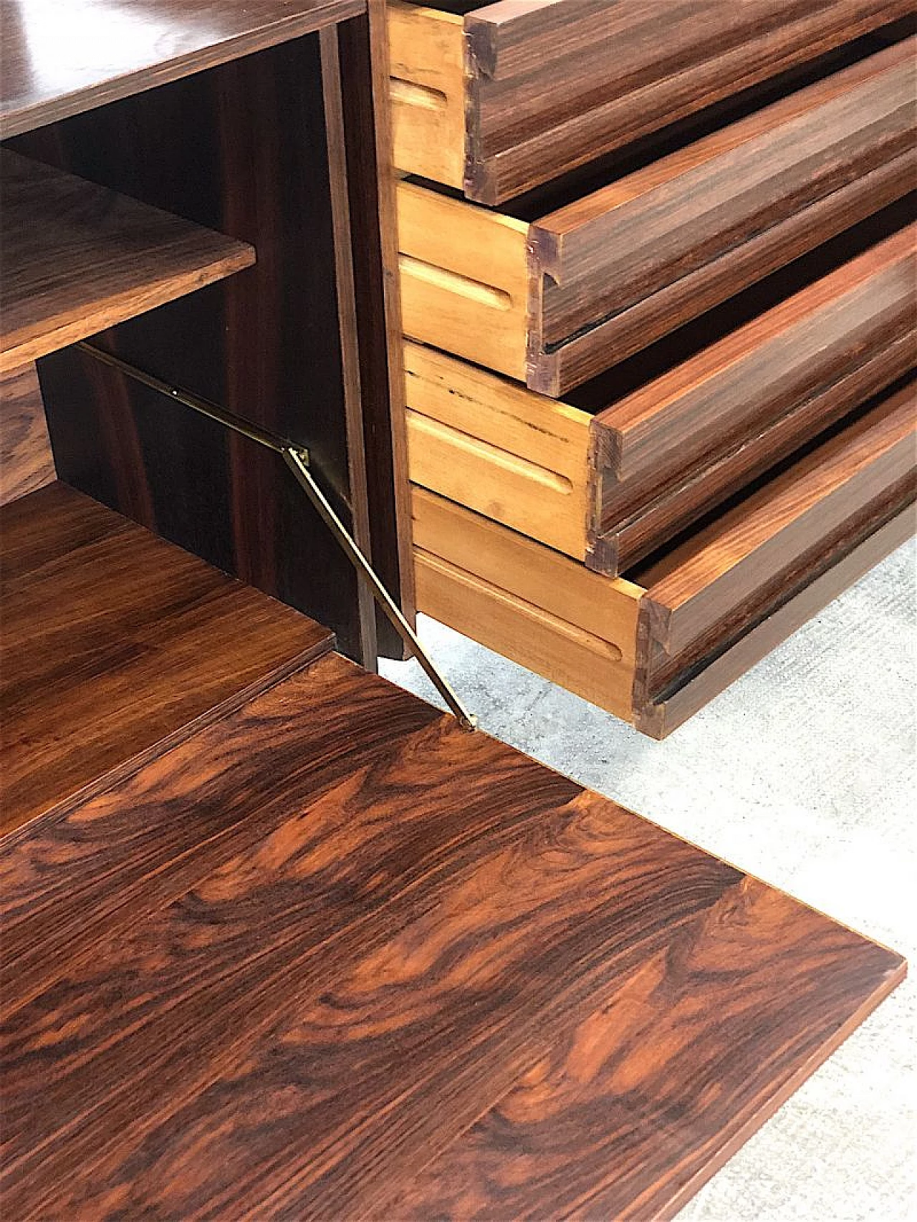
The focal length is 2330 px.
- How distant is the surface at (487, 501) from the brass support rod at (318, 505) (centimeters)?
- 9 centimeters
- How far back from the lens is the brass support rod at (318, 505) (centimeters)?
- 123 centimeters
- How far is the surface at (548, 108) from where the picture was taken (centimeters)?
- 112 centimeters
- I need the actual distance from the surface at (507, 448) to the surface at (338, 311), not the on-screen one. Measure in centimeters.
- 12 centimeters
